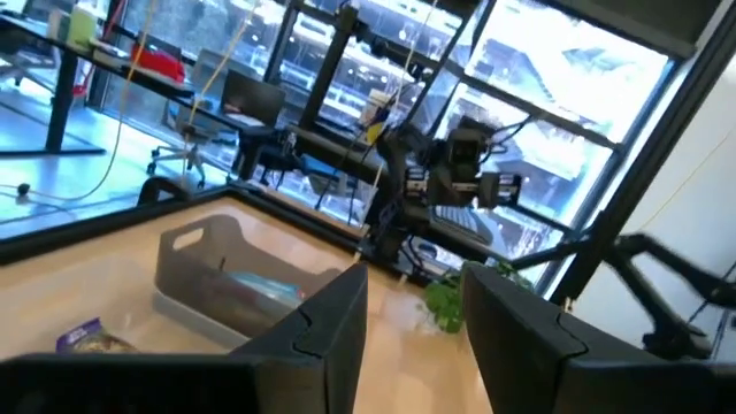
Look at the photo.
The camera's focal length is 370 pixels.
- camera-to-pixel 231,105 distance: 7.7 ft
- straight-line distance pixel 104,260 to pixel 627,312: 11.9 ft
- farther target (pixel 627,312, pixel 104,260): pixel 627,312
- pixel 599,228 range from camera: 2.3 ft
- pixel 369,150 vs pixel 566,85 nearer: pixel 369,150
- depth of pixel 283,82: 11.4 ft
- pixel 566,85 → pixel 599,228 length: 10.5 ft
